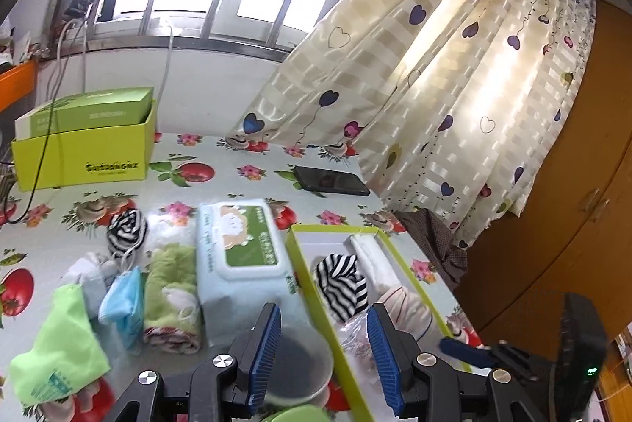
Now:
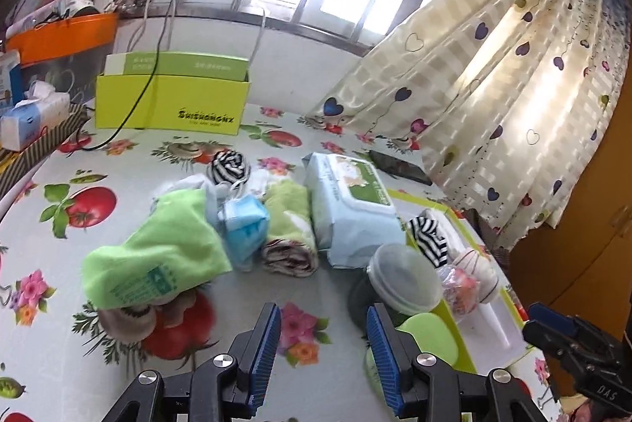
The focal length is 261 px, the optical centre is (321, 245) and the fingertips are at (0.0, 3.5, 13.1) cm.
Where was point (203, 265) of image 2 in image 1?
[87, 367]
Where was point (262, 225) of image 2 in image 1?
[130, 320]
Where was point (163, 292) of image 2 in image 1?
[64, 392]
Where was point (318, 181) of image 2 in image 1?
[197, 244]
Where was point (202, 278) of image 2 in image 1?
[88, 379]
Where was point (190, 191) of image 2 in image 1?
[71, 288]
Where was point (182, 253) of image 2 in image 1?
[69, 358]
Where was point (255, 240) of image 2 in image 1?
[129, 332]
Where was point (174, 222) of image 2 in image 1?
[58, 329]
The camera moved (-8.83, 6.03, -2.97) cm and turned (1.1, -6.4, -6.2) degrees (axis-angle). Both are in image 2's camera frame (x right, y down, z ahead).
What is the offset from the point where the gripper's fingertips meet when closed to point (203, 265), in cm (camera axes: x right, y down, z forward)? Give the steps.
Same point in image 1: (87, 367)
Lens distortion: too large to triangulate
Depth by eye ~ 16.1 cm
Right of the camera ~ -7.8 cm
Down from the camera ~ 1.3 cm
From the fingertips = (right, down, depth) - fingertips = (-7.8, 1.3, 16.1) - (0.0, 3.5, 13.1) = (-7.8, -2.2, 3.0) cm
Is that point where the fingertips would close? no
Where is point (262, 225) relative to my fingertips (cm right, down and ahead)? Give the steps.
Same point in image 1: (130, 320)
Lens distortion: too large to triangulate
Depth by eye ~ 19.9 cm
Right of the camera = (x - centre x) * depth / focal length = (262 - 321) * 19.9 / 261 = -4.5 cm
Down from the camera = (y - centre y) * depth / focal length = (225 - 245) * 19.9 / 261 = -1.5 cm
From the fingertips = (right, down, depth) - fingertips = (-4.5, -1.5, 19.9) - (0.0, 3.5, 13.1) = (-4.5, -5.0, 6.8) cm
Is that point where the fingertips would close? no
